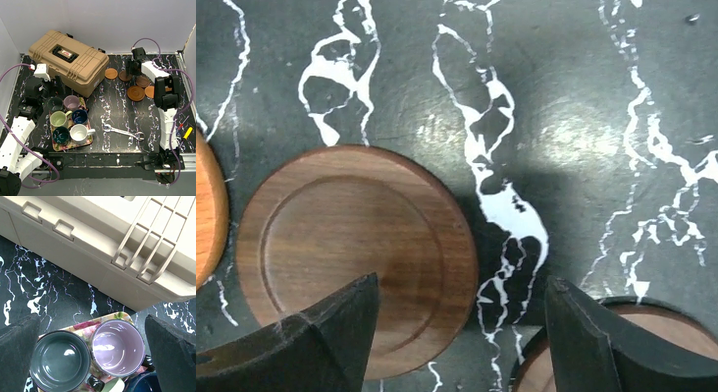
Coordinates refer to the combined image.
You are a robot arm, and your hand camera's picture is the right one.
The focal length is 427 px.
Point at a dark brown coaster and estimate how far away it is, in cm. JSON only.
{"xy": [359, 254], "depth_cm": 15.5}
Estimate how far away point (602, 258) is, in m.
0.157
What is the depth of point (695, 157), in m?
0.146
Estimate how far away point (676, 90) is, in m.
0.141
